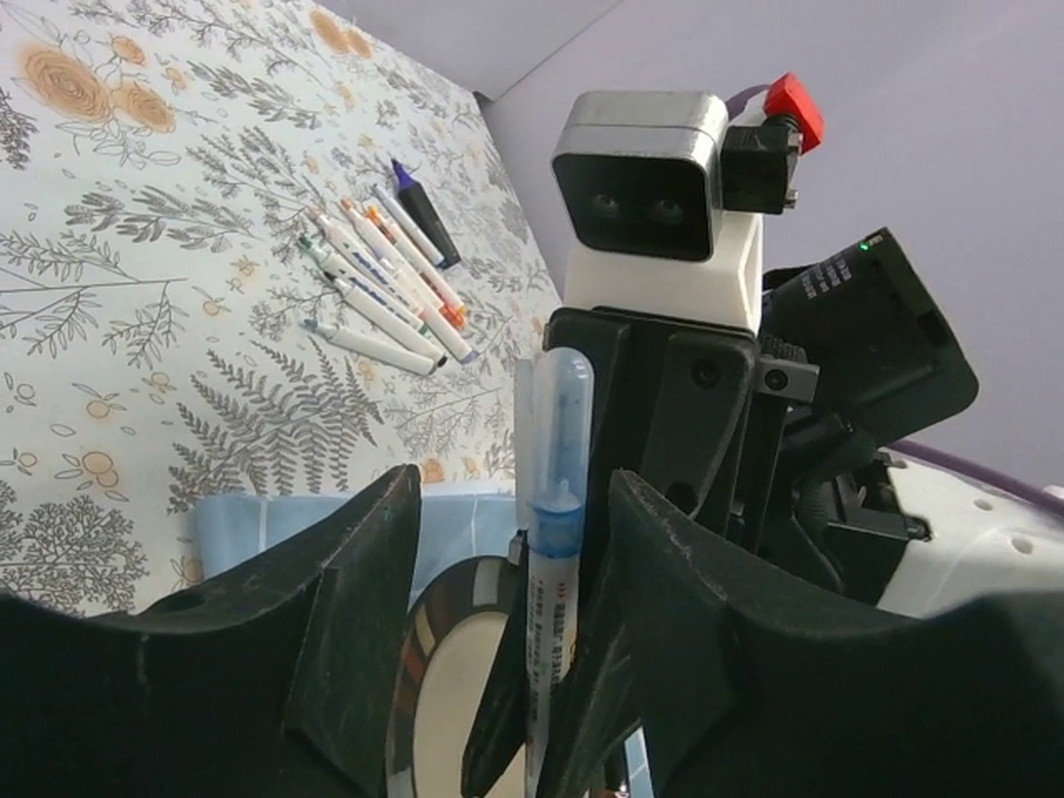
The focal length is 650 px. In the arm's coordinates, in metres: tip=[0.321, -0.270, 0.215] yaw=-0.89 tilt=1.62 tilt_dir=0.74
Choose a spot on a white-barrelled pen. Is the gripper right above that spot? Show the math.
White-barrelled pen: at (393, 356)
Spot straight below the gripper: (91, 677)
Offset right in the image ~ 0.086 m
Offset up in the image ~ 0.238 m
Image right, in the arm's axes = (cos(yaw), sin(yaw)) = (cos(-0.89), sin(-0.89)) = (0.629, -0.777)
Image up, in the arm's axes = (-sin(yaw), cos(yaw)) = (0.777, 0.629)
Move = offset right * image right + offset up * image up = 0.086 * (0.629, -0.777) + 0.238 * (0.777, 0.629) = (0.239, 0.083) m
Target = tip + move = (0.321, -0.270) + (0.239, 0.083) = (0.560, -0.187) m
Length of the move = sqrt(0.239**2 + 0.083**2) = 0.253 m
Lined up (within 0.02 m)? 0.253 >= 0.02, so no
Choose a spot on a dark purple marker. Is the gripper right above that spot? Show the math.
Dark purple marker: at (411, 195)
Spot straight below the gripper: (91, 677)
Offset right in the image ~ 0.060 m
Offset up in the image ~ 0.408 m
Image right, in the arm's axes = (cos(yaw), sin(yaw)) = (cos(-0.89), sin(-0.89)) = (0.629, -0.777)
Image up, in the arm's axes = (-sin(yaw), cos(yaw)) = (0.777, 0.629)
Move = offset right * image right + offset up * image up = 0.060 * (0.629, -0.777) + 0.408 * (0.777, 0.629) = (0.355, 0.210) m
Target = tip + move = (0.321, -0.270) + (0.355, 0.210) = (0.676, -0.060) m
Length of the move = sqrt(0.355**2 + 0.210**2) = 0.412 m
Lined up (within 0.02 m)? 0.412 >= 0.02, so no
